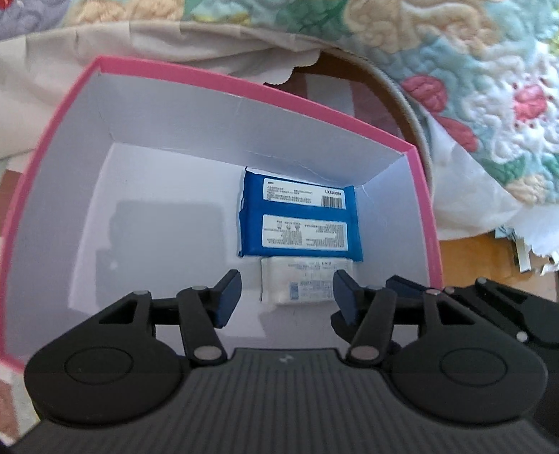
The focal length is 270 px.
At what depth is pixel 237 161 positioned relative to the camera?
25.7 cm

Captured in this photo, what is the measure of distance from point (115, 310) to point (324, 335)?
21.3 cm

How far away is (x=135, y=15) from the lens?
0.143m

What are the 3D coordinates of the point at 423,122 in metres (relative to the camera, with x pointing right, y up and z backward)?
(0.141, 0.101, -0.219)

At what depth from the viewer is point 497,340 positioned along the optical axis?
53 millimetres

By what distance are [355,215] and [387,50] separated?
172 millimetres

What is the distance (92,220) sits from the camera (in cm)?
19.4

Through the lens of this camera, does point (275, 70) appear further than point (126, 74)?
Yes

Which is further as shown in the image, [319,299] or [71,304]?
[319,299]

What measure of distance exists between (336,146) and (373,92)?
72mm

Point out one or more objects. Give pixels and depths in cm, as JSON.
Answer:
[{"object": "blue tissue pack", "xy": [300, 217], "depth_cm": 25.8}, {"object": "flowered quilt", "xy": [478, 82], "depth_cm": 14.5}, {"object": "smaller white pack", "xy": [303, 282], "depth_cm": 23.3}, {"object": "white cloth", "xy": [471, 200], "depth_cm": 26.0}, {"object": "pink box", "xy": [224, 78], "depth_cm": 16.3}]

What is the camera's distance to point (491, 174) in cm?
22.1

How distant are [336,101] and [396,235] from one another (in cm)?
15.6

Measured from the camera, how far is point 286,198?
0.845 ft

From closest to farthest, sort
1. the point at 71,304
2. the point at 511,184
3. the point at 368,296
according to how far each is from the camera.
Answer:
the point at 368,296, the point at 71,304, the point at 511,184

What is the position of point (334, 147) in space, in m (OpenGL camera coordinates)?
(0.050, 0.072, -0.230)

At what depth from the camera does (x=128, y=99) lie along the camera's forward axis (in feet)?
0.560

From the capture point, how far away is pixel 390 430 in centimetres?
3.7
